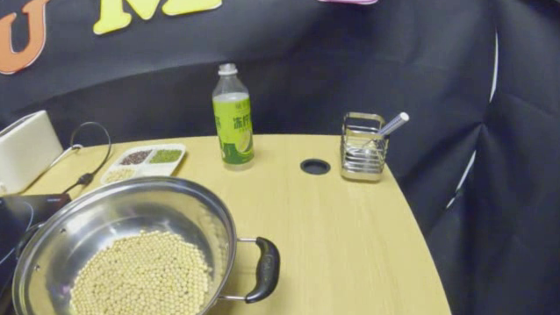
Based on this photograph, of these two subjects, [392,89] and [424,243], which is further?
[392,89]

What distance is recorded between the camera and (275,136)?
2.159 feet

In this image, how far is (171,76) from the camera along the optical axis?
0.67 metres

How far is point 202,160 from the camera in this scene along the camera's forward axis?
21.95 inches

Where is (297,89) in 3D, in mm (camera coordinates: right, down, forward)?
(49, -201, 709)

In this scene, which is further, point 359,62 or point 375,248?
point 359,62

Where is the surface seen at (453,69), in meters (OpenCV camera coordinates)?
(0.484, -0.312, 0.650)

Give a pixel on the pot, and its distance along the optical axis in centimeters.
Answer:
(126,266), 26.9 centimeters

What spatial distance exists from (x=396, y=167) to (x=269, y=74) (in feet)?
1.54

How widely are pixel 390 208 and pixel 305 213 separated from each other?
134 millimetres

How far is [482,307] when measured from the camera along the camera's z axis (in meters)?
0.52

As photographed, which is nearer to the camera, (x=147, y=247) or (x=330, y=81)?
(x=147, y=247)

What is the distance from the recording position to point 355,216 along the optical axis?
38.8cm

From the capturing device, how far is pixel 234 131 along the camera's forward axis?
47.4 cm

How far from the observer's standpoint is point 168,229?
1.061 ft

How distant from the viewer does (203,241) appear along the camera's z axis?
29.7 centimetres

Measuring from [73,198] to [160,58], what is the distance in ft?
1.47

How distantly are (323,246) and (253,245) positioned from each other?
9.1 centimetres
